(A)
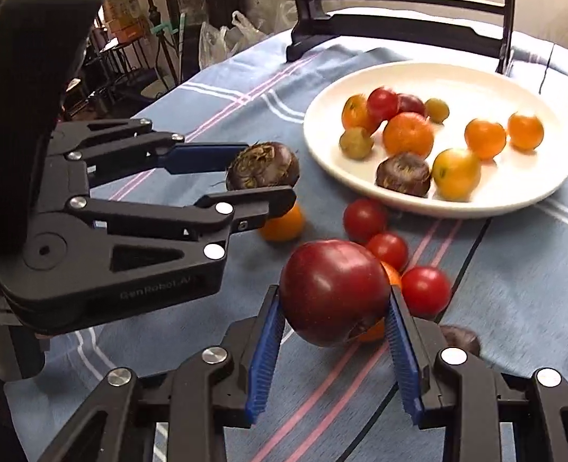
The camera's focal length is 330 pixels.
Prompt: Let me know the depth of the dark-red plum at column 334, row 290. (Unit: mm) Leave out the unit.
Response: 101

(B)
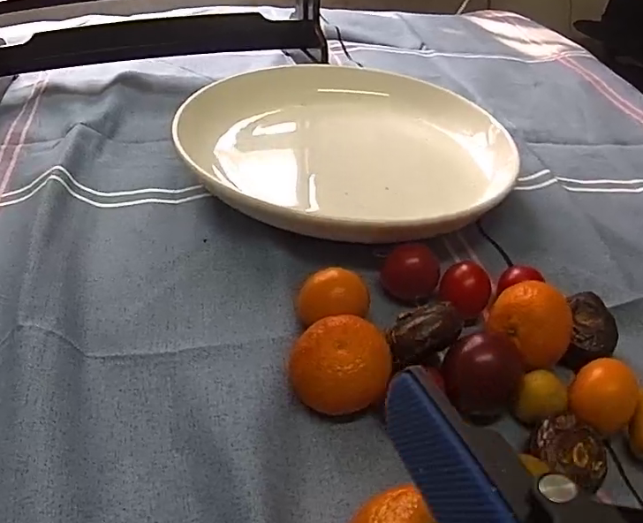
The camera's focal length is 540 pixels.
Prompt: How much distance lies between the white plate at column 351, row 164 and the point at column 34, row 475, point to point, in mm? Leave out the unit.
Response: 297

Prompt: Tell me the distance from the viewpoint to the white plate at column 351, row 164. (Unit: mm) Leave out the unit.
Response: 396

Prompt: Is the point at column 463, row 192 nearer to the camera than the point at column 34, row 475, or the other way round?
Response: point at column 34, row 475

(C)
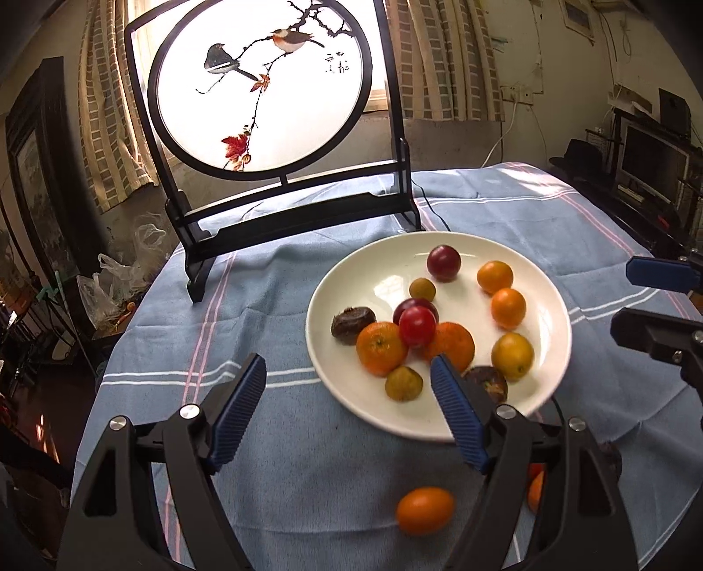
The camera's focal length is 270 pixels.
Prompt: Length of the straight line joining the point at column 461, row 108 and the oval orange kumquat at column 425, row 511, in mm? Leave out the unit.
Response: 1026

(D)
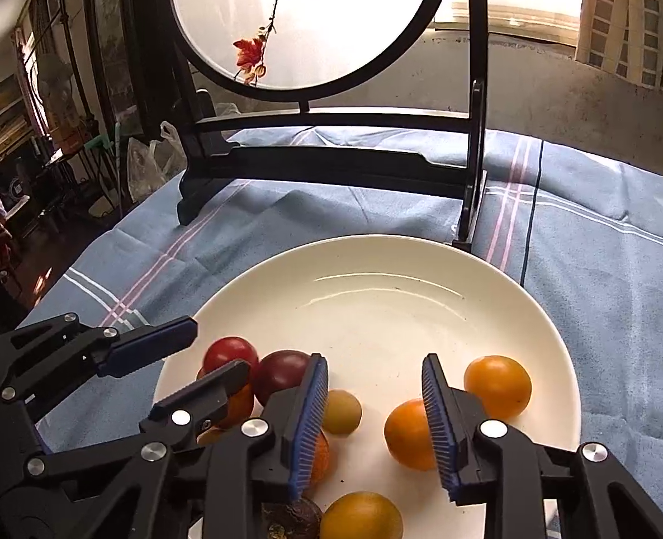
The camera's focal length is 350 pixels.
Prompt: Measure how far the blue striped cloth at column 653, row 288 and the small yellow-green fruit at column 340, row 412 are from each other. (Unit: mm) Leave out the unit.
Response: 289

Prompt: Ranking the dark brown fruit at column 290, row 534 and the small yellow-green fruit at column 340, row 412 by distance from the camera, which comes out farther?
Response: small yellow-green fruit

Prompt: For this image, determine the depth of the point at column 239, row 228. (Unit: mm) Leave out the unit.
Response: 360

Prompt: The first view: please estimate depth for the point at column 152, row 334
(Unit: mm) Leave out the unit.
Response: 212

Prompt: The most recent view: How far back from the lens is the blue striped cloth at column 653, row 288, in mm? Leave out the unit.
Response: 206

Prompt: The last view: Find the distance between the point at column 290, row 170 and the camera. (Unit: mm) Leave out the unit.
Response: 375

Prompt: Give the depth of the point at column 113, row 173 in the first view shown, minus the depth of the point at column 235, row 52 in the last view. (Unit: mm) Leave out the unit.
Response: -141

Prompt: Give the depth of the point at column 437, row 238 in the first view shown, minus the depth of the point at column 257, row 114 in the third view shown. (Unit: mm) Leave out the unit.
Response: -71

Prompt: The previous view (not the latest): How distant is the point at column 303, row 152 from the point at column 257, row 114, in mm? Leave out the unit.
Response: 83

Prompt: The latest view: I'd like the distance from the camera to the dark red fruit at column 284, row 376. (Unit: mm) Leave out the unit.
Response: 174

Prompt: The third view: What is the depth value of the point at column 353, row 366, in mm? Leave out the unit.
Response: 226

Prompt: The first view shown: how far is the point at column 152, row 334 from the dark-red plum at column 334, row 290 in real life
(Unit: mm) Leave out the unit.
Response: 166

